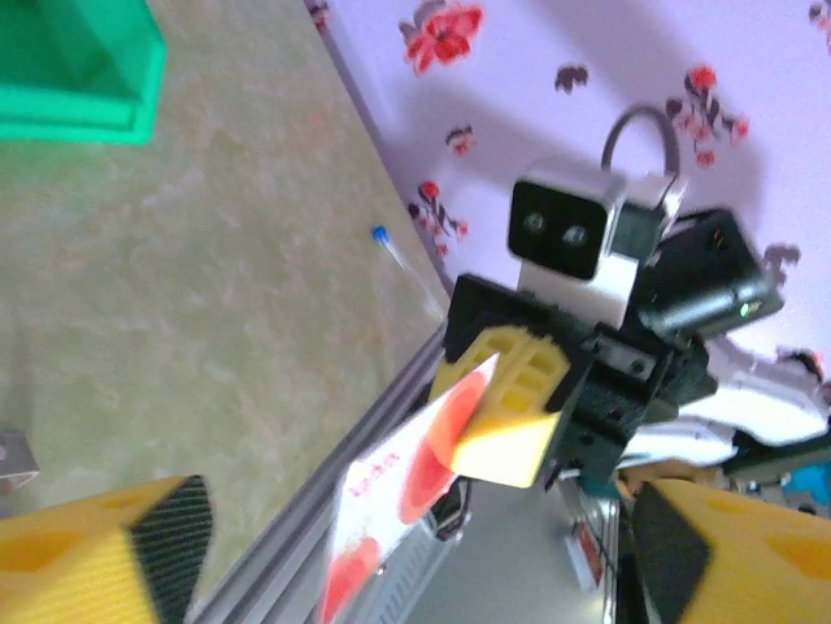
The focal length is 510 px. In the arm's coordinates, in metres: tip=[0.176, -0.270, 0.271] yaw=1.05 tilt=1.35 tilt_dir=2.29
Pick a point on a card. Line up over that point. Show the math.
Card: at (391, 499)
Where the gripper would land: left of the image
Offset right in the image ~ 0.035 m
Offset up in the image ~ 0.011 m
Image right, in the arm's axes = (cos(yaw), sin(yaw)) = (cos(1.05), sin(1.05)) = (0.498, 0.867)
Image up, in the arm's axes = (-sin(yaw), cos(yaw)) = (-0.867, 0.498)
Move = offset right * image right + offset up * image up = 0.035 * (0.498, 0.867) + 0.011 * (-0.867, 0.498) = (0.008, 0.036) m
Target = tip + move = (0.176, -0.270) + (0.008, 0.036) = (0.184, -0.234) m
Distance to move = sqrt(0.008**2 + 0.036**2) = 0.037 m
Already lined up (within 0.02 m)? 0.037 >= 0.02, so no
